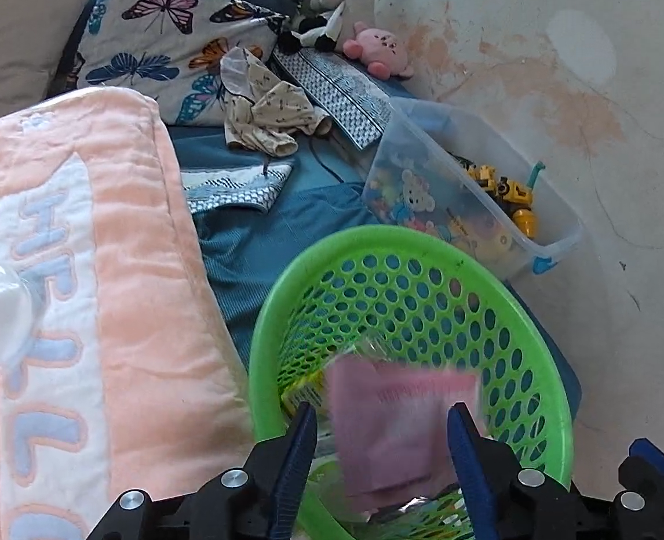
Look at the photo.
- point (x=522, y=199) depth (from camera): 66.8 centimeters.
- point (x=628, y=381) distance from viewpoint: 60.2 centimeters.
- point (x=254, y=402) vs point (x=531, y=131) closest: Point (x=254, y=402).
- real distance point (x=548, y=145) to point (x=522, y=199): 17.4 centimeters.
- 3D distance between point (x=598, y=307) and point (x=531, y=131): 44.7 centimeters.
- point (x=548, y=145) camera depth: 68.5 centimeters.
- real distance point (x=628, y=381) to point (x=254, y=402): 88.7 centimeters.
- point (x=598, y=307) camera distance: 66.0 centimeters.
